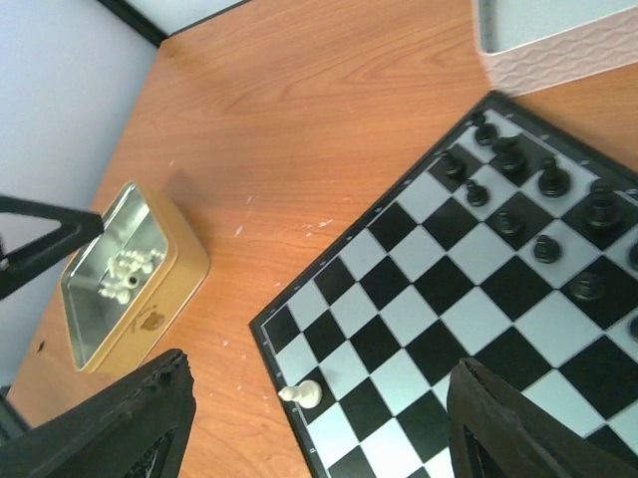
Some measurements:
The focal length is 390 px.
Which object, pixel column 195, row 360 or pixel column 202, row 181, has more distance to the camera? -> pixel column 202, row 181
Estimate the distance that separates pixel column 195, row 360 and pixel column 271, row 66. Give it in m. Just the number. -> 0.374
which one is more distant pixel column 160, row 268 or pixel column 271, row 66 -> pixel column 271, row 66
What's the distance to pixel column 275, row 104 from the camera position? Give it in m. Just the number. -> 0.475
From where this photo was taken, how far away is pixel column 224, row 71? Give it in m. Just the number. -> 0.580
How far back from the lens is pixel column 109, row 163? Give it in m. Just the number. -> 0.768
